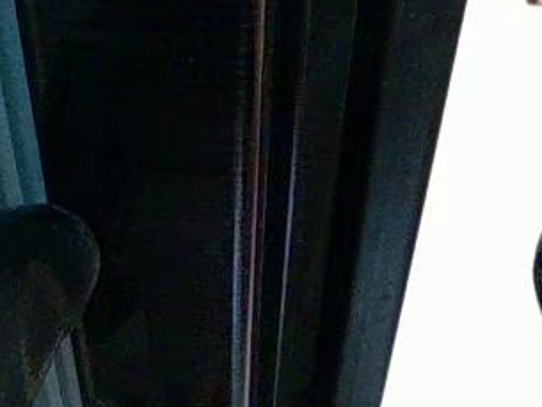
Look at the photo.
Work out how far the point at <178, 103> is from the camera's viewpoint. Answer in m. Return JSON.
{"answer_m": 0.099}
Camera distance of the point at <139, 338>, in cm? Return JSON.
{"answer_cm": 12.4}
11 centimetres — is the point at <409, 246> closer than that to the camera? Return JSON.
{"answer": false}
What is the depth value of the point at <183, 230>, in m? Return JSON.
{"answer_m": 0.111}
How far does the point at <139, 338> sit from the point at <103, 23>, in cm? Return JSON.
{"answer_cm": 5.9}
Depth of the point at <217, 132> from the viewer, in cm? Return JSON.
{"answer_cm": 10.2}
